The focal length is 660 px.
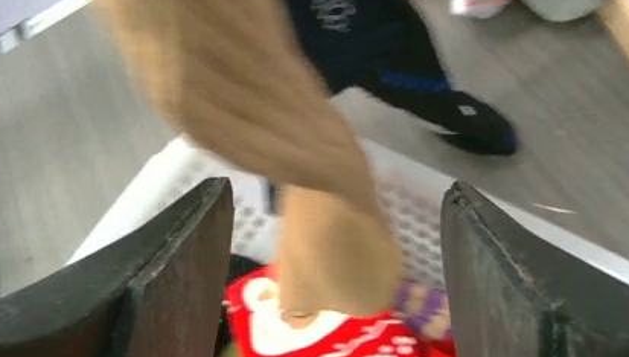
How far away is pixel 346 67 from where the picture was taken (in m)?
0.297

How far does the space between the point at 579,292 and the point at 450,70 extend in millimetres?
421

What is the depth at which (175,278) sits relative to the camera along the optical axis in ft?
0.322

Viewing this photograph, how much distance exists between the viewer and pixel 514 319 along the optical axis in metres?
0.083

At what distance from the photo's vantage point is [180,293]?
101mm

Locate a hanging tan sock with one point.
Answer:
[209, 43]

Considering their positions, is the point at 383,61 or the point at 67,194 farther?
the point at 67,194

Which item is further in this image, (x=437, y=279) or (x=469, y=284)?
(x=437, y=279)

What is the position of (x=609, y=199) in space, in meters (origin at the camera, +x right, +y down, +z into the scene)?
(0.186, 0.013, 0.408)

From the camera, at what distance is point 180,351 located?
0.102 m

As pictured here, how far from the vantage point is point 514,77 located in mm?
466

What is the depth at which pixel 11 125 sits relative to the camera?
60.5 centimetres

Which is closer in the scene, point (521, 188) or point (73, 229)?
point (521, 188)

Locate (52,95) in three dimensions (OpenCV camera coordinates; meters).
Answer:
(-0.238, -0.077, 0.607)

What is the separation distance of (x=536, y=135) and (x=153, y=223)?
1.232 ft

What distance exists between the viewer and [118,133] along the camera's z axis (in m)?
0.560

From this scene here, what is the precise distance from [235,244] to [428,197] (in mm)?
157

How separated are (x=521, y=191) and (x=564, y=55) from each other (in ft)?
0.364
